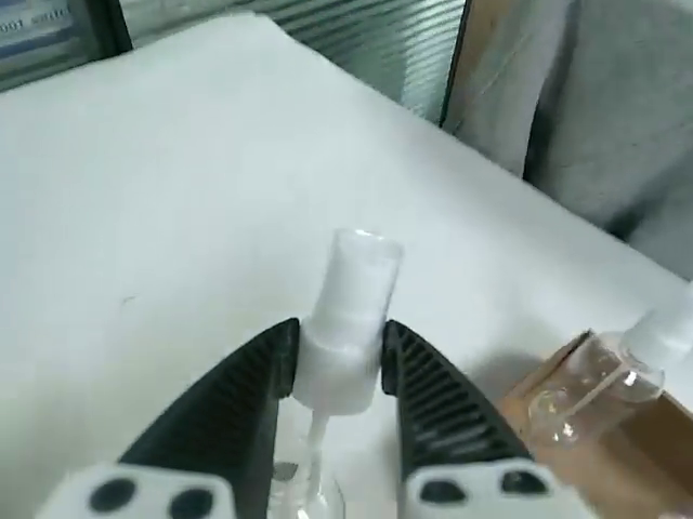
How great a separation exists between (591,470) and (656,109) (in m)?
0.25

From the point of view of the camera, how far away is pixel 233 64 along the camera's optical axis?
0.56m

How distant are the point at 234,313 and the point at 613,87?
32.7 centimetres

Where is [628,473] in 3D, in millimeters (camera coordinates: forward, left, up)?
(298, -174, -134)

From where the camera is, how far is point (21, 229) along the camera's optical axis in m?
0.40

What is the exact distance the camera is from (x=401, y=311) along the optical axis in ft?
1.23

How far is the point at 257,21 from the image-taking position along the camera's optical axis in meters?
0.61

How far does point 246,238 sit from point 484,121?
0.26m

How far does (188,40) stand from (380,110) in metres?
0.25

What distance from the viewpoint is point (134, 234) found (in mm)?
404

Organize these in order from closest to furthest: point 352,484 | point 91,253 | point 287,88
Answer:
1. point 352,484
2. point 91,253
3. point 287,88

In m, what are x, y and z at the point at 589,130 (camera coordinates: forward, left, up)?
(0.400, -0.201, 0.099)

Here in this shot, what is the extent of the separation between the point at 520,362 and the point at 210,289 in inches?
9.26

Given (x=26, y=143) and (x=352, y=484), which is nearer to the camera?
(x=352, y=484)

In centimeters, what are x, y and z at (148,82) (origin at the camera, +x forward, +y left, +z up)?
(52.6, 20.4, 18.1)

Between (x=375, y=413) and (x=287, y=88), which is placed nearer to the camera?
(x=375, y=413)

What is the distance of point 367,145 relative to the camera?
485 millimetres

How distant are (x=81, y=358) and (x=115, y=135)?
233mm

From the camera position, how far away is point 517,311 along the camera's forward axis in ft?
1.25

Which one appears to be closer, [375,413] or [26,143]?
[375,413]

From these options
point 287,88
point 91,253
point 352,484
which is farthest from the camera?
point 287,88

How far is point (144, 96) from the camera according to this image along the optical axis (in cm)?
51.1

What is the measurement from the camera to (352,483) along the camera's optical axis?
0.976ft
